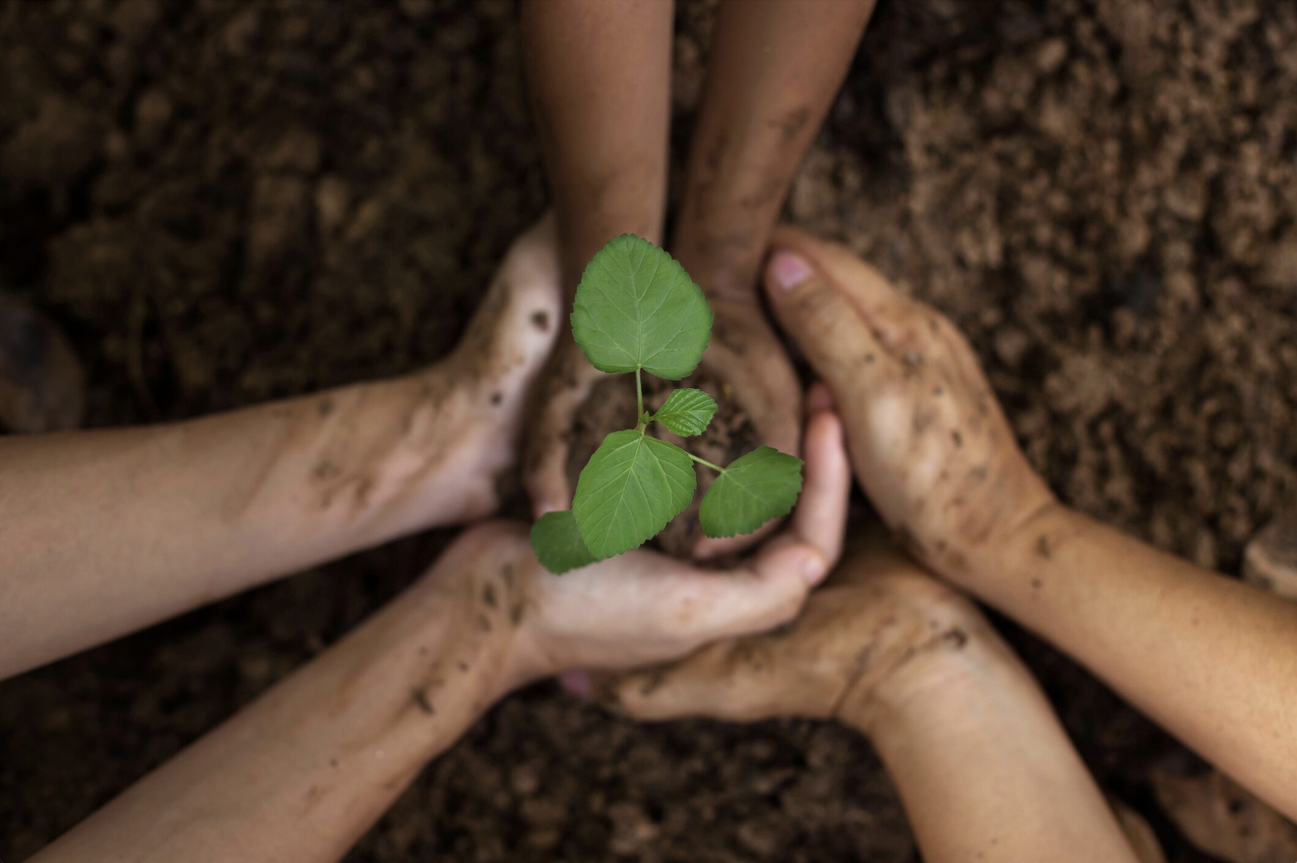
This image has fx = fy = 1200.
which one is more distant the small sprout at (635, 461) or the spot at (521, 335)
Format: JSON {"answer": "spot at (521, 335)"}
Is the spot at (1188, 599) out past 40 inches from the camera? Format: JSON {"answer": false}
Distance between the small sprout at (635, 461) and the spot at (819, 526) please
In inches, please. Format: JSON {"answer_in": 8.4}
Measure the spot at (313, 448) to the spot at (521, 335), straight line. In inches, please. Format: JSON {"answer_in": 4.8}
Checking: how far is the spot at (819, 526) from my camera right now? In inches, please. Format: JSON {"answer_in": 24.9}
